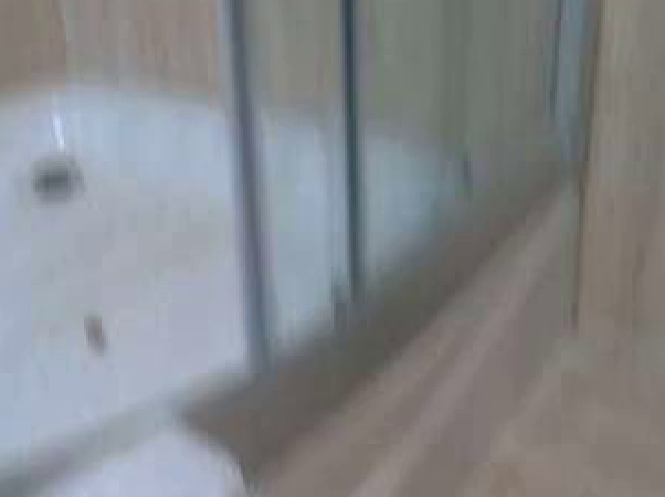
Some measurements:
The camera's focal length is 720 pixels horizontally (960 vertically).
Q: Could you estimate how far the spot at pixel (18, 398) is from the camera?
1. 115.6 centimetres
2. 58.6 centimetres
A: 2
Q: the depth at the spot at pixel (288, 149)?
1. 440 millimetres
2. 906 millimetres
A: 2
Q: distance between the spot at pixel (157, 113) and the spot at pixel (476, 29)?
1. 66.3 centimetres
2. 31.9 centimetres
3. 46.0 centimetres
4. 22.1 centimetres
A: 3
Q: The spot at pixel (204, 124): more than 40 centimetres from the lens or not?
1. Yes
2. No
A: 1
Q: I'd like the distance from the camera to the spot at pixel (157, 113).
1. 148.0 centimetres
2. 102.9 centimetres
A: 2
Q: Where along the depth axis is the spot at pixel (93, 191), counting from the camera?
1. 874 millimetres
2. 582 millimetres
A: 1
